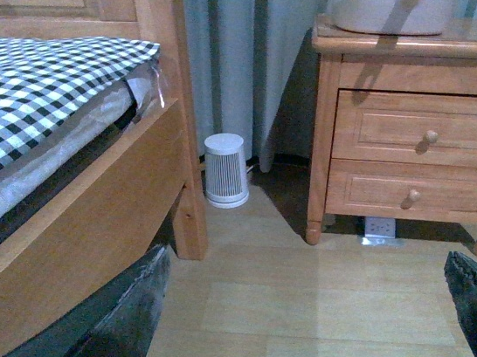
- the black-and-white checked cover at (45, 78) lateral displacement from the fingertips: left 0.241 metres
